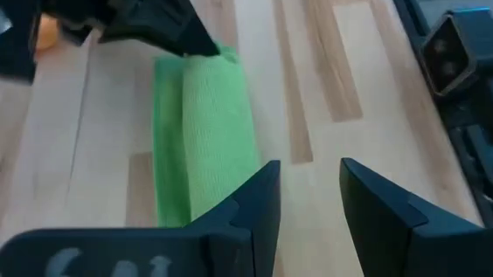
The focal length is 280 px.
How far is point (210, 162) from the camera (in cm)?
18.5
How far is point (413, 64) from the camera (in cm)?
23.3
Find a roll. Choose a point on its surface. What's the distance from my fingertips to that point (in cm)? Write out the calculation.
Where the fingertips would meet: pixel (308, 172), depth ≈ 11.0 cm
Roll: pixel (205, 137), depth ≈ 19.1 cm
Forward = object depth - fingertip depth = 19.1 - 11.0 = 8.1 cm
Right of the fingertips ≈ -6.2 cm
Down from the fingertips ≈ -0.9 cm
Distance = √(forward² + right² + down²) = √(8.1² + (-6.2)² + (-0.9)²) = 10.2 cm
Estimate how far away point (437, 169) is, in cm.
19.8
